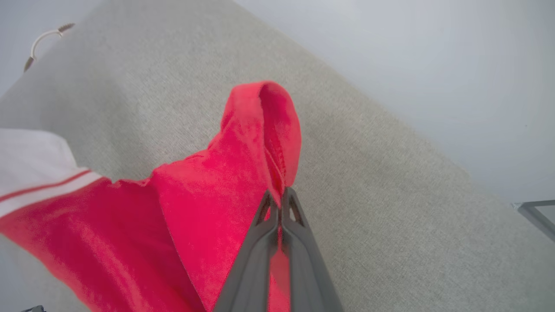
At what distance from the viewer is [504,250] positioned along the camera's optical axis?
0.200 m

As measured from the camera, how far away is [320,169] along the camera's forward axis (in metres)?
0.241

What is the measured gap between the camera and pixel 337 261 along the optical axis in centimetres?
21.2

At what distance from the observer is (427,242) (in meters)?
0.208

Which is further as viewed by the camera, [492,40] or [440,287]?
[492,40]

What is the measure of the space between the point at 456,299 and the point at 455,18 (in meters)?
0.349

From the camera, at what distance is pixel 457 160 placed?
0.234 m

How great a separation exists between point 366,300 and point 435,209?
0.116 meters

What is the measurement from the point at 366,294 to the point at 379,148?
15.3cm

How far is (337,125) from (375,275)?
165mm

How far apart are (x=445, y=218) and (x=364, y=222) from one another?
0.269 feet

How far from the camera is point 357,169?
23.8 cm

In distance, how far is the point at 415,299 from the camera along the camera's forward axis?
0.195m

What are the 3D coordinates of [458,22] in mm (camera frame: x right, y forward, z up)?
(243, 273, 201)

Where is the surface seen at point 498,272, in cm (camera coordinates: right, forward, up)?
(21.2, 19.4, -9.7)

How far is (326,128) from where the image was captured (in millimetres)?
253

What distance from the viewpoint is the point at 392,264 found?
0.674 ft

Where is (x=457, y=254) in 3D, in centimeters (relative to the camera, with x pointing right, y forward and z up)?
(17.5, 20.2, -8.1)

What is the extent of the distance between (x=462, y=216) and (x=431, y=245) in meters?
0.047
